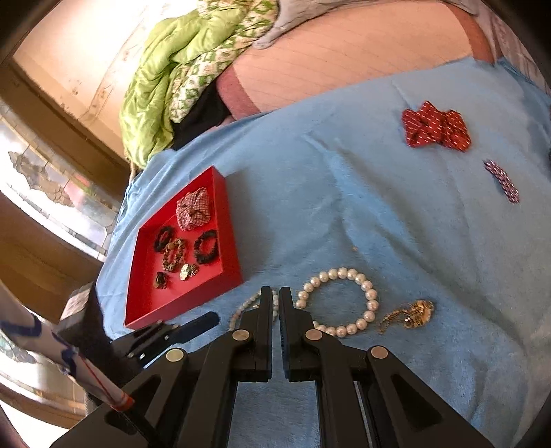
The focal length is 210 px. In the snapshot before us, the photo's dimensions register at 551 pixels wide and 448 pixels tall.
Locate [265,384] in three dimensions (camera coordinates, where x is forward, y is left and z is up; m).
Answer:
(0.161, 0.005, -0.135)

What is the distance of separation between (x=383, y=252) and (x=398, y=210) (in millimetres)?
48

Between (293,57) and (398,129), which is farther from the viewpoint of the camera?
(293,57)

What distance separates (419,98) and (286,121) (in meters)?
0.266

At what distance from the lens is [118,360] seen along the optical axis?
0.424 ft

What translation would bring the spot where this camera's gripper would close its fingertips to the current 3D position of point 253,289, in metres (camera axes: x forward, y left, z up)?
(0.099, 0.021, -0.020)

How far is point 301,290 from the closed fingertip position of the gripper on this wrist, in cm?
7.5

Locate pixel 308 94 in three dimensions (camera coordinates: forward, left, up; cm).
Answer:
(42.2, -9.0, 34.6)

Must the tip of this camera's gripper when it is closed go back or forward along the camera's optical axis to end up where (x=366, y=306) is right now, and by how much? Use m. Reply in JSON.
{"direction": "forward", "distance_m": 0.027}

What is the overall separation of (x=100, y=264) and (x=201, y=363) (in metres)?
1.151

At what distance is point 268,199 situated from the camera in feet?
0.948

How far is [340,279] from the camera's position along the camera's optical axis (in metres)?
0.182

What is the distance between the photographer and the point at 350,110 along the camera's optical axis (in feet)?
0.975

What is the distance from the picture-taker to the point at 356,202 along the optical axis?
211mm

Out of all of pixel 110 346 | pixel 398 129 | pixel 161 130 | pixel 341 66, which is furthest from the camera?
pixel 161 130

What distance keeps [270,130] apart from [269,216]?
0.765 ft

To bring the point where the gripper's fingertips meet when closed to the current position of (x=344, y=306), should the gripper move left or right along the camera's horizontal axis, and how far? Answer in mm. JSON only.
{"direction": "right", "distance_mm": 62}

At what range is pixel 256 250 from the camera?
0.254 meters

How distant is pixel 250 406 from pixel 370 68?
61.8 centimetres

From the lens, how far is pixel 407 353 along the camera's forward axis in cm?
11.9

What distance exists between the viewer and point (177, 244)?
34.8 centimetres

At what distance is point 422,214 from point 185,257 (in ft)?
1.075

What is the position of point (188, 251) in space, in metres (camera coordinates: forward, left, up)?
(0.326, 0.136, -0.021)

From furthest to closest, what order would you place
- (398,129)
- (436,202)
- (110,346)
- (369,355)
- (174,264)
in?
1. (174,264)
2. (398,129)
3. (436,202)
4. (110,346)
5. (369,355)

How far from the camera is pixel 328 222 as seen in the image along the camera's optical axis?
0.219 metres

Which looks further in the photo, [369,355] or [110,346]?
[110,346]

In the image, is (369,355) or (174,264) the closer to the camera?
(369,355)
